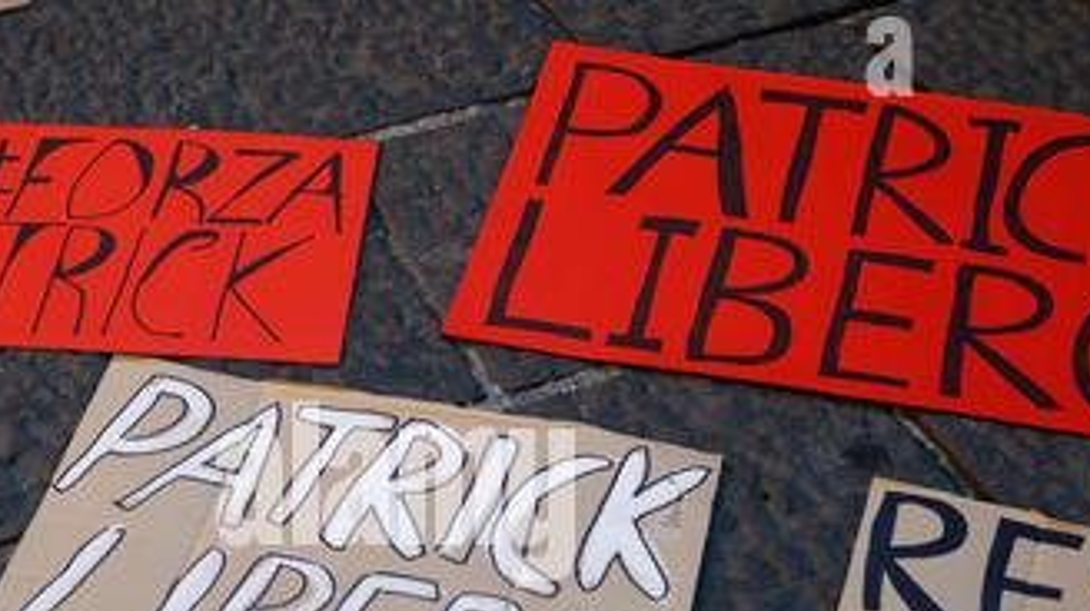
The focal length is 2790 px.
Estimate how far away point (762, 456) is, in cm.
252.4
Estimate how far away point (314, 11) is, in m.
3.003
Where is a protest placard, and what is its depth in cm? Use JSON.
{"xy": [360, 572], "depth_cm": 243.3}
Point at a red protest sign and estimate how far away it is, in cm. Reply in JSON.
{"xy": [111, 244], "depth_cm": 270.6}
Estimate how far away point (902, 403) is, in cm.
254.2
